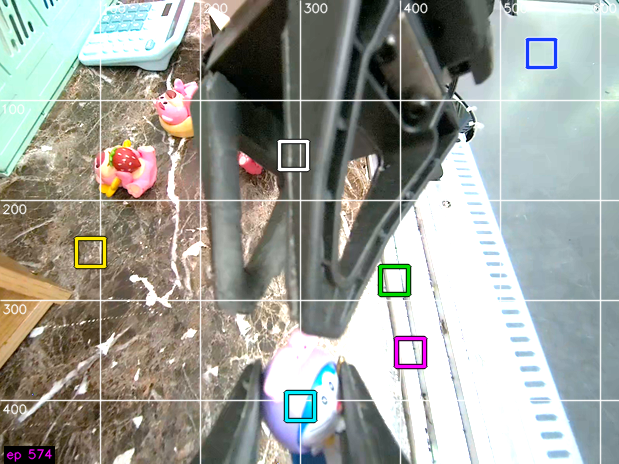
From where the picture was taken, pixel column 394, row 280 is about 253 millimetres away.
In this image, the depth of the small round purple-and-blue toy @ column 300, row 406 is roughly 76 millimetres.
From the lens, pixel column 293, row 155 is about 62 millimetres away.
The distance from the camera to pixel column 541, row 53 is 426 millimetres.
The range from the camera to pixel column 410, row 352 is 229 millimetres.
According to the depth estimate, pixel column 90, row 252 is 236 millimetres from the camera.
